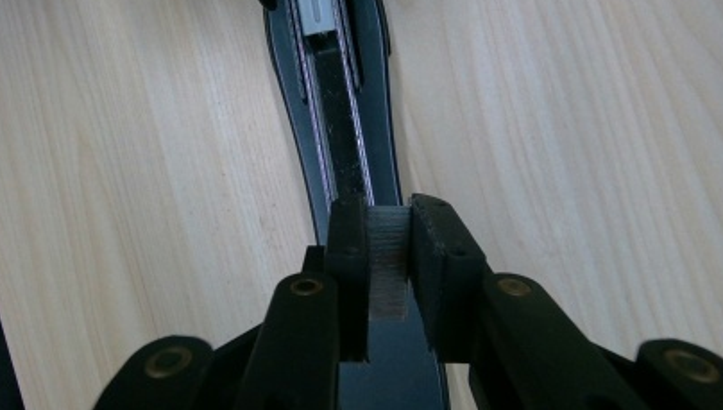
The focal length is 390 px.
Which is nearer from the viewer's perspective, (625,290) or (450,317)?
(450,317)

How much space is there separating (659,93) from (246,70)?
18.7cm

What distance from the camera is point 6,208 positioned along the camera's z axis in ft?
0.622

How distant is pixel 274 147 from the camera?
182 mm

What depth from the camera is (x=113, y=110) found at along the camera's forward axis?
0.608ft

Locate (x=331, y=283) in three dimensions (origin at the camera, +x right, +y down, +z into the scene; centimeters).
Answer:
(-0.6, 1.5, 7.4)

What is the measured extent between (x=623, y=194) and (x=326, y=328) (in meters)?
0.169

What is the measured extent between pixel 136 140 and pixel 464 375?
19.2 cm

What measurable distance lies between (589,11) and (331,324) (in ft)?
0.608

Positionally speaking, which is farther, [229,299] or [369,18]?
[229,299]

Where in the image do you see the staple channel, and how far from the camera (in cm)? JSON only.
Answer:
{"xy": [337, 113], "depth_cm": 14.0}

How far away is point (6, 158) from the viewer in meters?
0.189

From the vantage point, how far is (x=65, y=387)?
0.626 ft

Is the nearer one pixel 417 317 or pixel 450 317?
pixel 450 317

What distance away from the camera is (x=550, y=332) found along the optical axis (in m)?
0.061

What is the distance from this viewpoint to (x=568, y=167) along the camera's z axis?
0.176m

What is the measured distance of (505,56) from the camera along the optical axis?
175 millimetres

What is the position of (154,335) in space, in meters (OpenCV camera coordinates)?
(-0.101, 0.064, 0.187)
